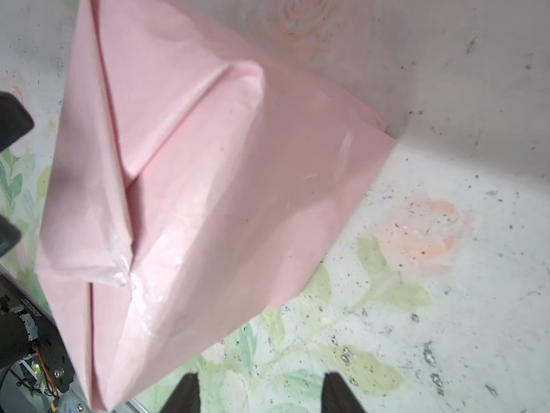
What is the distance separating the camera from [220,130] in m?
0.08

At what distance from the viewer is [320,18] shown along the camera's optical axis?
0.20 m

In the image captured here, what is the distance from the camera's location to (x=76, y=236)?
0.11m

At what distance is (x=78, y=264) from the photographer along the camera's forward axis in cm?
11.1

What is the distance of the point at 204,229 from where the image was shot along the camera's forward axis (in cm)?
8.7

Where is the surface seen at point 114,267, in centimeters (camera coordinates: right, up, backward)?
(-5.4, -1.9, -9.9)

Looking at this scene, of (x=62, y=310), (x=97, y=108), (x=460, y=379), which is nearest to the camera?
(x=97, y=108)

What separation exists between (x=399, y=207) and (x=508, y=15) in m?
0.10

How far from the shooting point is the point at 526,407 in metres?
0.17

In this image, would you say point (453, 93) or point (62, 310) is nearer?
point (62, 310)

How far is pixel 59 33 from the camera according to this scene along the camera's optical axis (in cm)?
31.6

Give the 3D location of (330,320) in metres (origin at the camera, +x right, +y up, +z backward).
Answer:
(0.038, -0.075, -0.215)

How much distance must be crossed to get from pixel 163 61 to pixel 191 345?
10.4cm

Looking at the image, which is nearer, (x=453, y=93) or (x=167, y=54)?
(x=167, y=54)

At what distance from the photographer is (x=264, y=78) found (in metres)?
0.07

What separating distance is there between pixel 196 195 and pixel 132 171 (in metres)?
0.03

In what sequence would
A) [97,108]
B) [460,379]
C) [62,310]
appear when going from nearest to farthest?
[97,108] → [62,310] → [460,379]

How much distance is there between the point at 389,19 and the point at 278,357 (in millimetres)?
226

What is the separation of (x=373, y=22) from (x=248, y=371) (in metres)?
0.25

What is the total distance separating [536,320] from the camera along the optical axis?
164 mm

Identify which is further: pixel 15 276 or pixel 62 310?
pixel 15 276

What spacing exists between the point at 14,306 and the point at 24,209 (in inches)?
5.41

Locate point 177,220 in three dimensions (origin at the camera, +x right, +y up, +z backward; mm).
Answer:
(-28, -4, -87)
